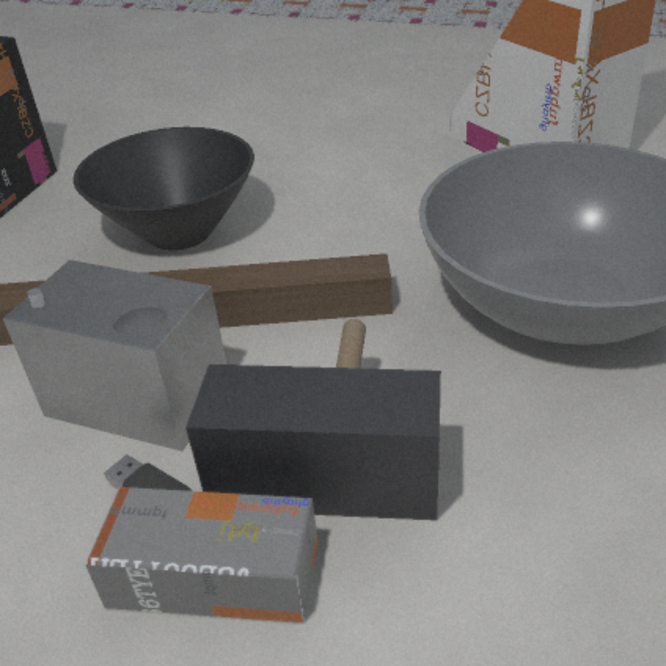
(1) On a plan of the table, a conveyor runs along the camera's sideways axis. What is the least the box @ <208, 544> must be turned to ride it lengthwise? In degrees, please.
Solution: 8 deg
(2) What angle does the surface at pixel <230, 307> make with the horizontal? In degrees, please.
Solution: 90 deg
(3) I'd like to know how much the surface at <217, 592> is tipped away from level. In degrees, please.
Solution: 90 deg
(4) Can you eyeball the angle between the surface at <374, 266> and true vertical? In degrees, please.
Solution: 90 deg
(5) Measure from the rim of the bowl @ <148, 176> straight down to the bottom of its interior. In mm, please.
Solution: 39 millimetres
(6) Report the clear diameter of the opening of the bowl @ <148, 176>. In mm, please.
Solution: 91 millimetres
